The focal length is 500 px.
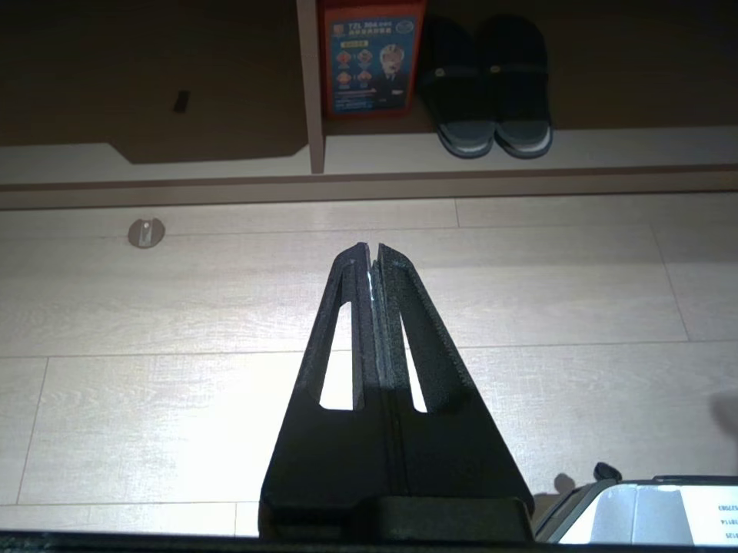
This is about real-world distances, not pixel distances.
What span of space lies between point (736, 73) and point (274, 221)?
78.2cm

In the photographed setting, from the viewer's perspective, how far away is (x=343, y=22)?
0.647 metres

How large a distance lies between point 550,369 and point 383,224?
32.4 cm

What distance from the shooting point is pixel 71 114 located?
77.1 cm

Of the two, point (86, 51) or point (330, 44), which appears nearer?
point (330, 44)

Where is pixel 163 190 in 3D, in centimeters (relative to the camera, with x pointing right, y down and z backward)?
(-32.0, -13.4, -75.6)

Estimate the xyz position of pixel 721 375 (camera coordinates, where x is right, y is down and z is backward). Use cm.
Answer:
(48.5, 13.7, -73.0)

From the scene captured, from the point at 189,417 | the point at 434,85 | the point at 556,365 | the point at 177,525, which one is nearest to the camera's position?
the point at 177,525

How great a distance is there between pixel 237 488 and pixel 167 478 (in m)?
0.094

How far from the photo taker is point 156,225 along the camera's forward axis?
780 millimetres

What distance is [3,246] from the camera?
0.751 metres

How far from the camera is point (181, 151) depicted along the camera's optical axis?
754 mm

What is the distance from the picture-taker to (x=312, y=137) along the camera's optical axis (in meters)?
0.678

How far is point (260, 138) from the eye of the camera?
30.30 inches

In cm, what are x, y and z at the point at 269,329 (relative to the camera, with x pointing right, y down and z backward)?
(-14.6, 7.6, -71.9)

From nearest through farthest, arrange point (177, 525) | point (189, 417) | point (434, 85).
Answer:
1. point (177, 525)
2. point (189, 417)
3. point (434, 85)

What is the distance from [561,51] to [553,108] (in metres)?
0.124

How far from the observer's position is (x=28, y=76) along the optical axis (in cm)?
79.8

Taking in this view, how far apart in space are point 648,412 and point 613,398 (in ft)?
0.156

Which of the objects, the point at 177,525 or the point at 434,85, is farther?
the point at 434,85

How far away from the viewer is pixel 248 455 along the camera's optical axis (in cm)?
64.3

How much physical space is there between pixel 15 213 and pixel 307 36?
0.589 meters
